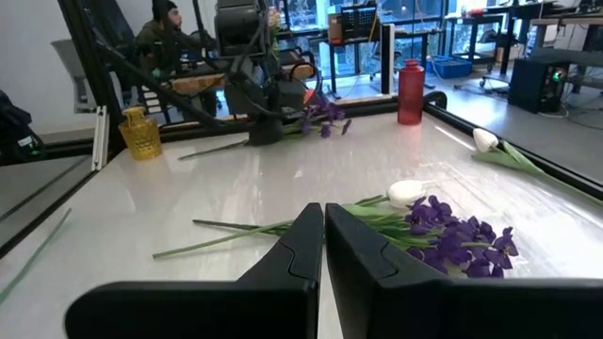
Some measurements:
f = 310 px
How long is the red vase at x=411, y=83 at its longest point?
13.2 centimeters.

